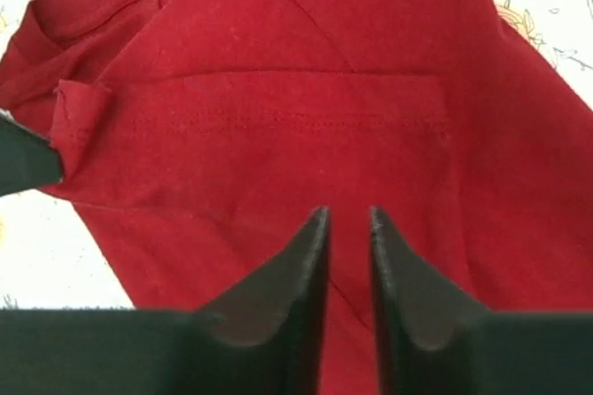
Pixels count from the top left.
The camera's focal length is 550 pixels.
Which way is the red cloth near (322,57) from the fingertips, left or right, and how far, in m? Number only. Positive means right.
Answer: -0.012
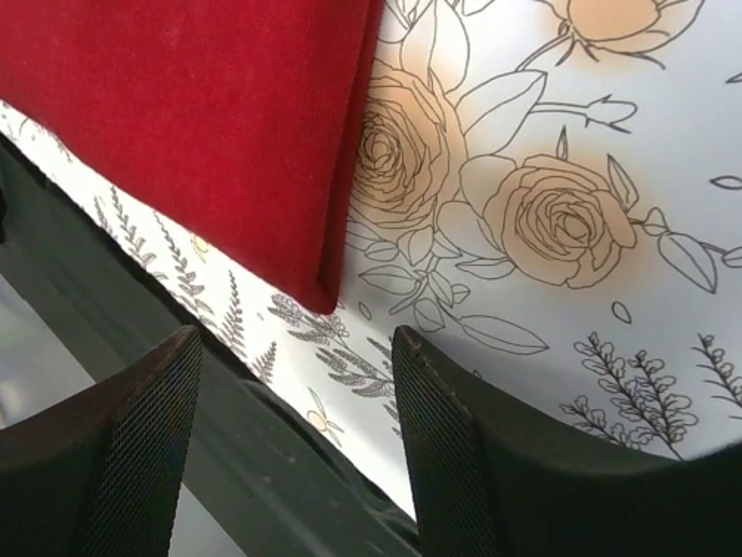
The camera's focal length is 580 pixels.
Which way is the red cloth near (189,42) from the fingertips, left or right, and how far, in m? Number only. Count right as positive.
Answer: -0.025
